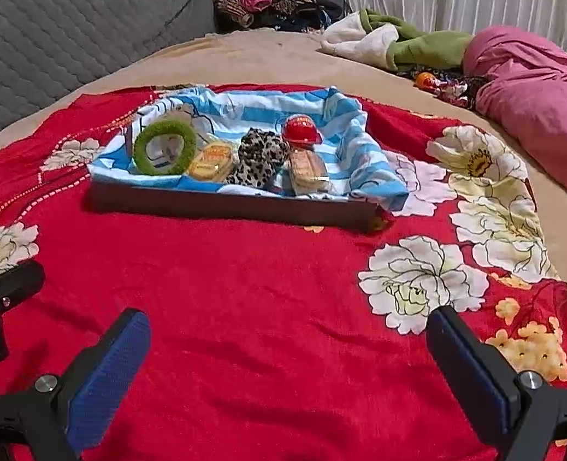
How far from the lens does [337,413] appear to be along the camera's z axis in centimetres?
17.6

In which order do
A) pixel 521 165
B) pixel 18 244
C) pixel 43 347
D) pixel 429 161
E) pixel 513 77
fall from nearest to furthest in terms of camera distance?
pixel 43 347 → pixel 18 244 → pixel 521 165 → pixel 429 161 → pixel 513 77

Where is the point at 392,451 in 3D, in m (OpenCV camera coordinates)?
(0.061, 0.127, 0.154)

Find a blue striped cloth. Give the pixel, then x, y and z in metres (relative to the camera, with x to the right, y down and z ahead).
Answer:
[354,136], at (0.086, -0.113, 0.391)

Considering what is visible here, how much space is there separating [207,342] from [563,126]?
63.6 centimetres

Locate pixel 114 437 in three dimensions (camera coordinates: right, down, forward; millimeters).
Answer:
(-97, 120, 148)

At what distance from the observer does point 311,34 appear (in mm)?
1520

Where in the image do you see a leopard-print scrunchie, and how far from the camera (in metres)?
(258, 158), 0.336 metres

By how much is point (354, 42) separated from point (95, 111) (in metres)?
0.859

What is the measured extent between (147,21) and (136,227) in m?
1.132

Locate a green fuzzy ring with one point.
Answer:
[165,147]

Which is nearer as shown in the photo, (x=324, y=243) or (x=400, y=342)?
(x=400, y=342)

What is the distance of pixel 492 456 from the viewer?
13.5 cm

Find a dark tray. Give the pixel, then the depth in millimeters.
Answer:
(228,207), 319 millimeters

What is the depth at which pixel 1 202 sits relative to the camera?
1.013 feet

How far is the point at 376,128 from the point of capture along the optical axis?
475 millimetres

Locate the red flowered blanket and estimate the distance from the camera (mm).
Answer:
(271,300), 245 mm

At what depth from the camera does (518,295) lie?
0.701 feet

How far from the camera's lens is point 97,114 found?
0.529 metres

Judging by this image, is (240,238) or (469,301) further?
(240,238)

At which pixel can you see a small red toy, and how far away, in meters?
(301,130), 0.411 meters

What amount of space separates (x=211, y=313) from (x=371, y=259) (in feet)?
0.471

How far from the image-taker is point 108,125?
0.485 metres
